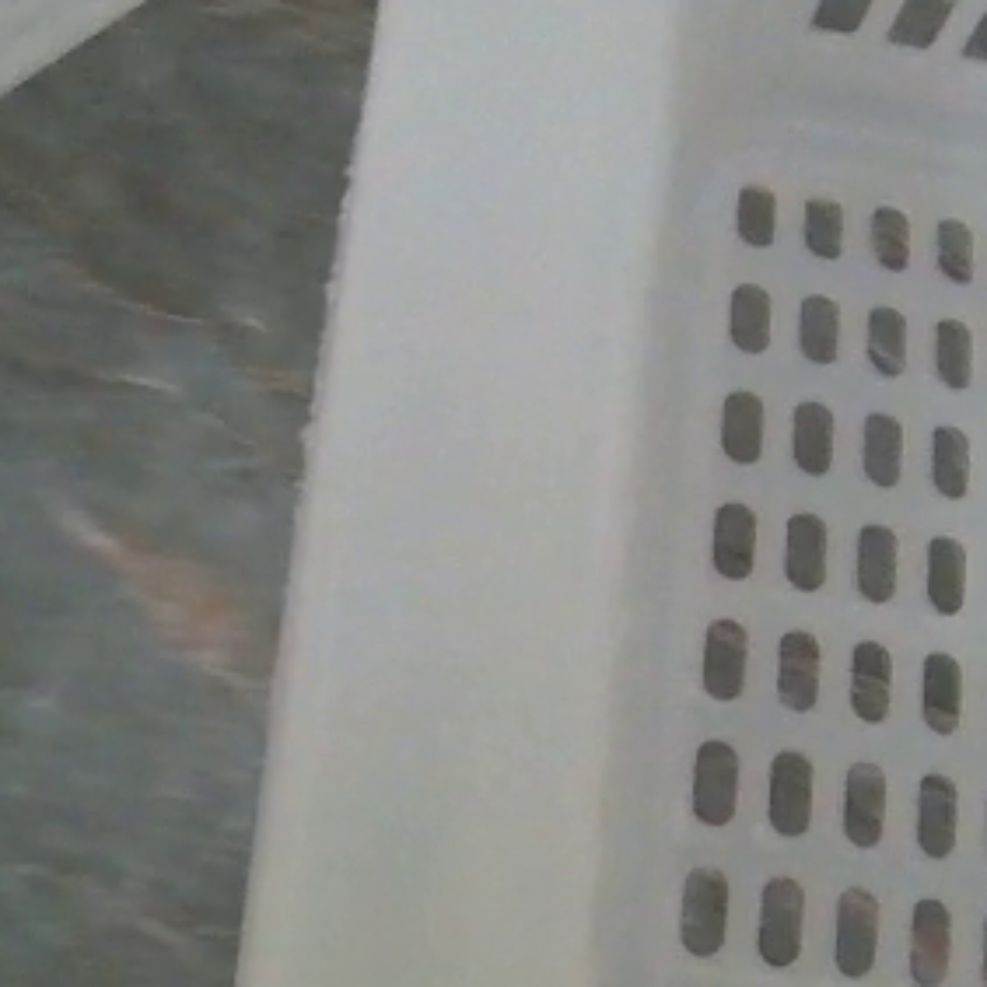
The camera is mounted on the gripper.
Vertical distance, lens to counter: 18.4 cm
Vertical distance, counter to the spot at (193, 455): 0.0 cm
